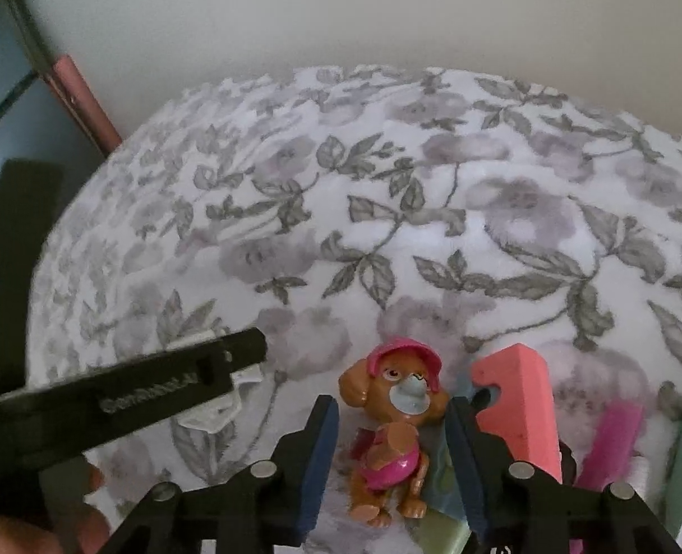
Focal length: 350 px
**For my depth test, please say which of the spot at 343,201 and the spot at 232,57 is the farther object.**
The spot at 232,57

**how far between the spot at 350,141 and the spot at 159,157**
Approx. 309 mm

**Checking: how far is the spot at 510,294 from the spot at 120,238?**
Approx. 396 mm

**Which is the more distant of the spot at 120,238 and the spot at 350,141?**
The spot at 120,238

